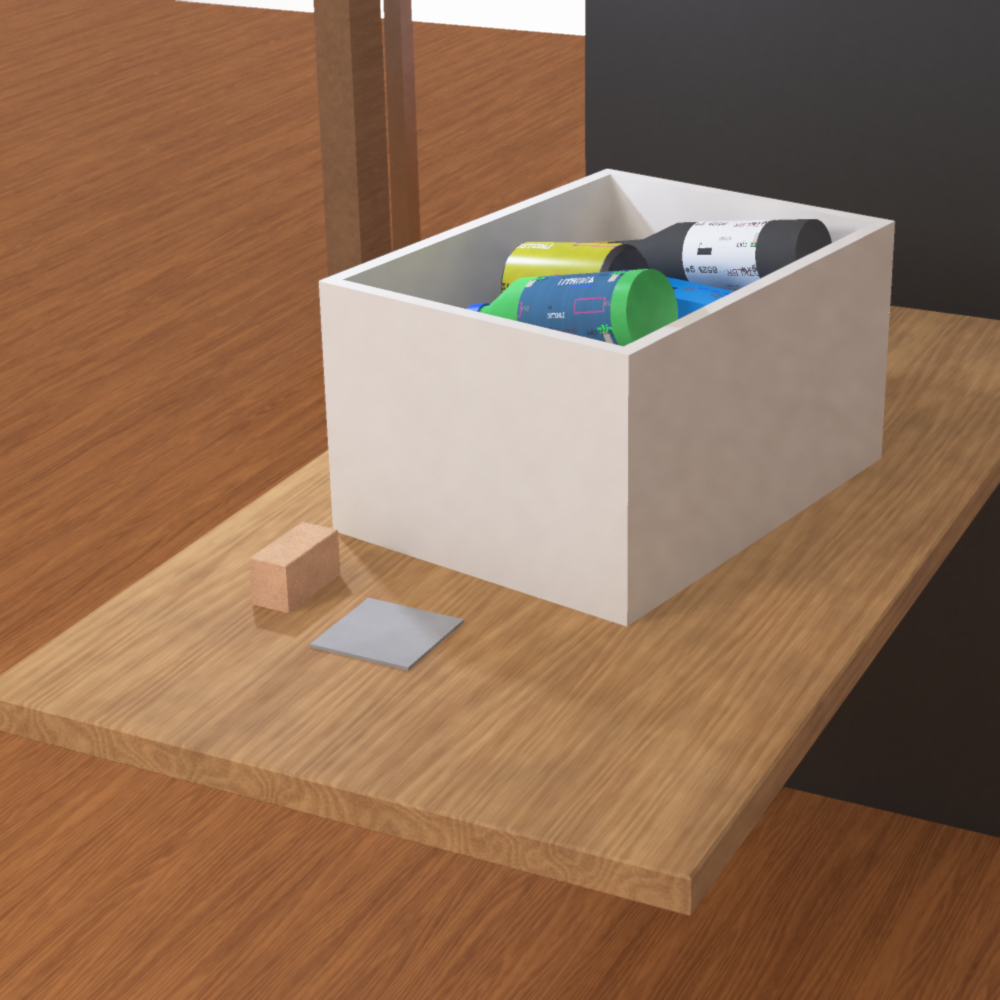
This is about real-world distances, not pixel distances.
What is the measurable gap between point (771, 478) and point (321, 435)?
195.7 centimetres

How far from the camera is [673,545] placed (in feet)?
5.456

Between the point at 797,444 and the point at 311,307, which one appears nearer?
the point at 797,444

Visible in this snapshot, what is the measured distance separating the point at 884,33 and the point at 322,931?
3.691 feet

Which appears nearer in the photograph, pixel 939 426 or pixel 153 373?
pixel 939 426

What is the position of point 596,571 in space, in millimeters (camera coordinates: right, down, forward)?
(74, 54, 1637)

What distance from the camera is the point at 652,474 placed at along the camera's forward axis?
5.291ft

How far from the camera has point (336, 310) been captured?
5.625 ft

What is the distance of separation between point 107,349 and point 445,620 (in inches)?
100.10

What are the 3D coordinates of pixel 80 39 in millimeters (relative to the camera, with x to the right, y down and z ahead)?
(-1293, -1420, 6619)

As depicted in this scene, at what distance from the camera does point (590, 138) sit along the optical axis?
238.7cm

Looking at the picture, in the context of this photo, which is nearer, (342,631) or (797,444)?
(342,631)

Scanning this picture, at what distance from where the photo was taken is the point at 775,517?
70.37 inches

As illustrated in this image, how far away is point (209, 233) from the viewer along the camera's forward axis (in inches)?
186.20

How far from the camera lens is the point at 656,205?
1966 mm

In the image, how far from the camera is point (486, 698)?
153.9 centimetres

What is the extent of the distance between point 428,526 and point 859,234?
0.439m
